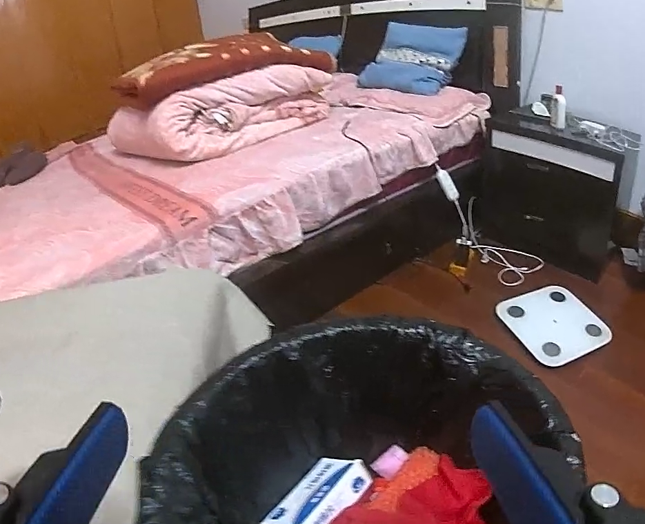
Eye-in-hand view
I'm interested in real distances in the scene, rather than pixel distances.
The distance separating the spot at pixel [619, 322] and the spot at pixel [558, 94] is roughly 74.1 cm.
The spot at pixel [388, 506] appears at a camera distance of 34.4 cm.
Between the spot at pixel [619, 322] and the spot at pixel [506, 230], the nearer to the camera turns out to be the spot at pixel [619, 322].
The spot at pixel [199, 253] and the spot at pixel [329, 36] sit about 172.7 cm from each other.
The difference in camera distance, the spot at pixel [477, 141] minus the spot at pixel [199, 253], is 57.7 cm.
Along the camera's viewing axis, the spot at pixel [329, 36] is 211.6 cm out.
The spot at pixel [558, 94] lies at roughly 114.9 cm from the camera.
The distance from the spot at pixel [477, 141] to the spot at pixel [506, 230] is 36.8 cm.
